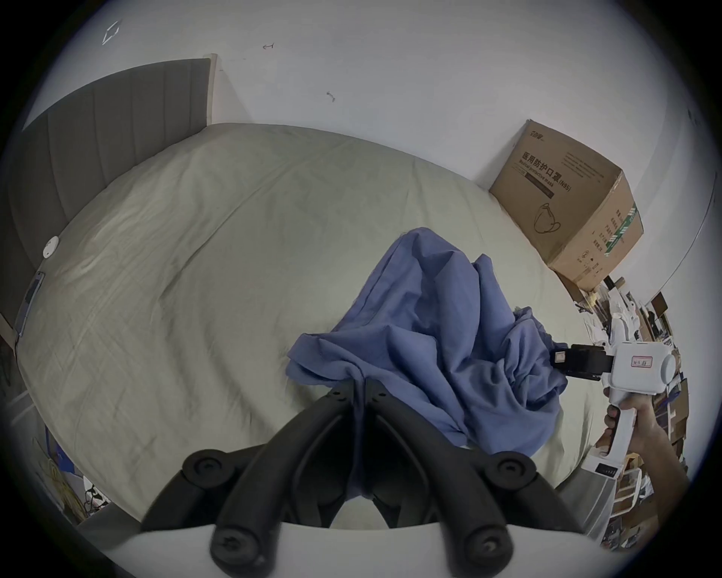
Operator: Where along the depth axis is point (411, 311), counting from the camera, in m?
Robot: 0.258 m.
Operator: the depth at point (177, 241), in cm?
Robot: 22.5 cm.
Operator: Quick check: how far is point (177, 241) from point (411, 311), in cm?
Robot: 33.8 cm.
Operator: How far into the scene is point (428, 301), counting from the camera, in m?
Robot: 0.267 m.
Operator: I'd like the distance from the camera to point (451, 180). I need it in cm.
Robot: 76.5 cm.
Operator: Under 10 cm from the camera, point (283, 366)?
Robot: No.
